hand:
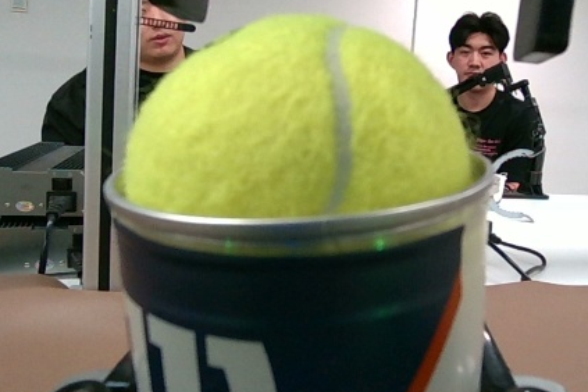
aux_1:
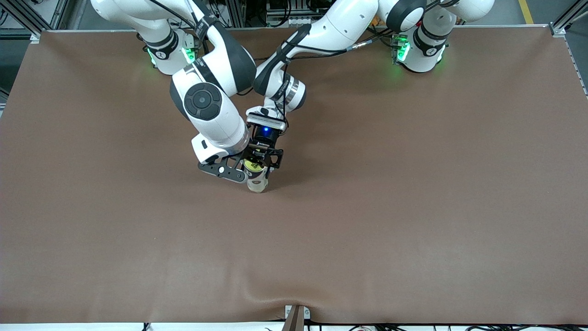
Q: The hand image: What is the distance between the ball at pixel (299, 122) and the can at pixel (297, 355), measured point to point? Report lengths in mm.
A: About 35 mm, straight-line.
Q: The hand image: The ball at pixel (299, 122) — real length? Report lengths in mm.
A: around 57 mm
